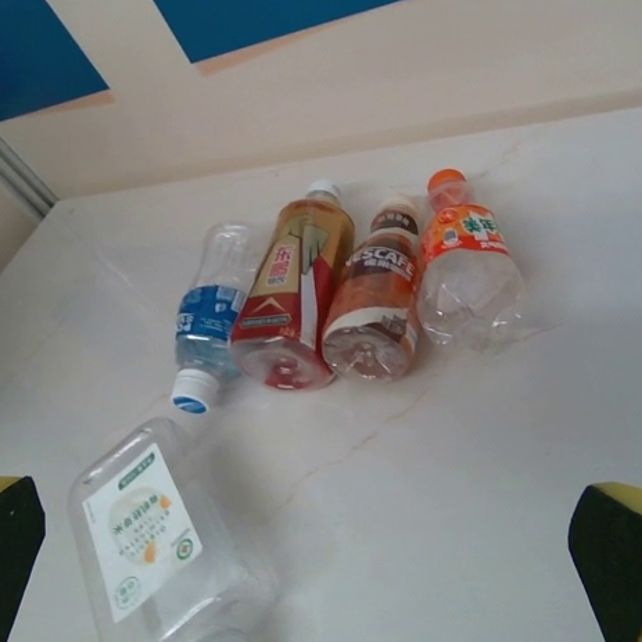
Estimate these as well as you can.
After a left-right flip of the image, is the blue bottle at [207, 314] to the right or left of the brown bottle at [373, 302]?
Answer:
Right
In a Ken Burns effect going from the flat bottle at [155, 535] to the orange bottle at [467, 264], does the view drift left or right?
Answer:
Right
Would the left-right distance between the flat bottle at [155, 535] and the orange bottle at [467, 264] start shrinking if the flat bottle at [155, 535] rolled toward the left of the picture?
Answer:
No
Would panning the wrist camera slightly left bring the blue bottle at [207, 314] nearer the image centre?
Answer:
Yes
